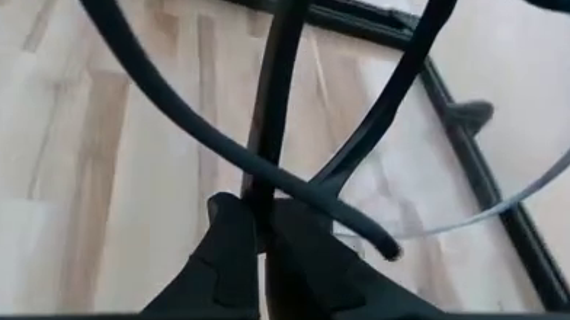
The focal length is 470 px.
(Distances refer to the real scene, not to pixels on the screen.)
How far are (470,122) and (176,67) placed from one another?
0.38 m

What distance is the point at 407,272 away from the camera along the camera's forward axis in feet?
1.41

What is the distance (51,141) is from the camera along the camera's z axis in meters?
0.35

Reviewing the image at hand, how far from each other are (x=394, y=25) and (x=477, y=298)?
0.42 metres

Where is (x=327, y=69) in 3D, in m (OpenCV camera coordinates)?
(0.051, -0.113, 0.592)

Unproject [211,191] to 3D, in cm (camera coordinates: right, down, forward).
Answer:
(-6.3, 2.6, 39.4)

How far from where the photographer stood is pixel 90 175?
1.153 feet

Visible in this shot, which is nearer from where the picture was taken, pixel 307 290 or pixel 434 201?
pixel 307 290

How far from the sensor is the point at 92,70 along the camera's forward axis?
16.68 inches

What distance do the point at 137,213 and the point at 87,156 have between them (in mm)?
64

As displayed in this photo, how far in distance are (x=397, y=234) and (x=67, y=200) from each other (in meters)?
0.29

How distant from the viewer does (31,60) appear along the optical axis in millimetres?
399

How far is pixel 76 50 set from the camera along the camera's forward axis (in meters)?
0.43

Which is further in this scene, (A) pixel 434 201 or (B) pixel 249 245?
(A) pixel 434 201

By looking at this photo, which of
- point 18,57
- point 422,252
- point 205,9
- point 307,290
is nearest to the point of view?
point 307,290

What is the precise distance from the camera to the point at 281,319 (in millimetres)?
87

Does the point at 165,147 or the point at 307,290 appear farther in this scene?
the point at 165,147

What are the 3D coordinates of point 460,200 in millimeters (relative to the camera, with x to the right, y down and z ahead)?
(182, 42, 529)

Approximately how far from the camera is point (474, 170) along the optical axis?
1.888ft

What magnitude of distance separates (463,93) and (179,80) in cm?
40.3

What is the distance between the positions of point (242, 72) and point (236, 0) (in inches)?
5.65

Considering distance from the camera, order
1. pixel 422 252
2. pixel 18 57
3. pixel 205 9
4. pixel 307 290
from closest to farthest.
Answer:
pixel 307 290
pixel 18 57
pixel 422 252
pixel 205 9

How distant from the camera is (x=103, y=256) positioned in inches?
12.40
